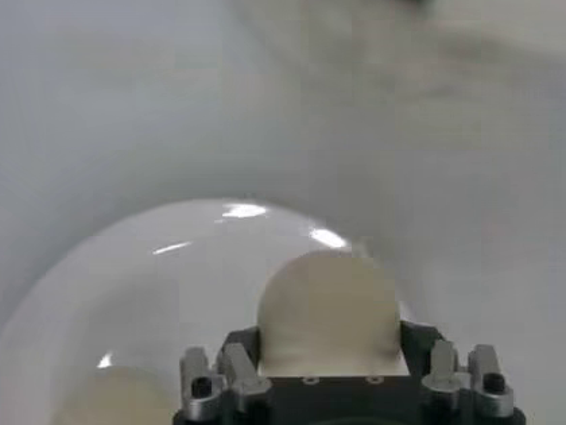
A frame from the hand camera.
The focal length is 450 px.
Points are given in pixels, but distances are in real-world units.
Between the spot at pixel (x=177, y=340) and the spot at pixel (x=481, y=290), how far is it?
259mm
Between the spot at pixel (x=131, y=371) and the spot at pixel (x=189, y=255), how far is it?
92mm
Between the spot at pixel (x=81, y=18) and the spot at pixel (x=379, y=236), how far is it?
278mm
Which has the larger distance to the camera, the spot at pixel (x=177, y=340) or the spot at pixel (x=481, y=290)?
the spot at pixel (x=481, y=290)
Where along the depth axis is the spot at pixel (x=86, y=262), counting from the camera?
306mm
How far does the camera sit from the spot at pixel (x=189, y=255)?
323mm
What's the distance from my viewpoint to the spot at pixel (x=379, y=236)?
365mm
